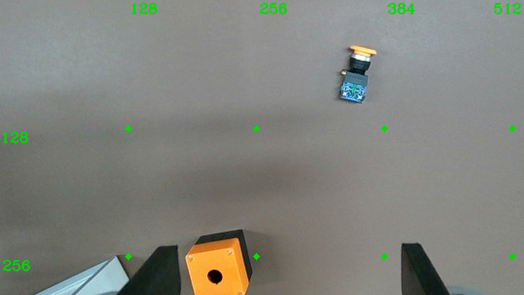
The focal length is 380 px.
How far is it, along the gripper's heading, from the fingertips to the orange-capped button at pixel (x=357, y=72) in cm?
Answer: 37.9 centimeters.
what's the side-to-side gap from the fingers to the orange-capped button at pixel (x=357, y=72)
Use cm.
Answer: Right: 7.3 centimeters.
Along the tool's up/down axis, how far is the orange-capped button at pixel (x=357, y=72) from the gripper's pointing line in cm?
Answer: Up: 7.4 centimeters.
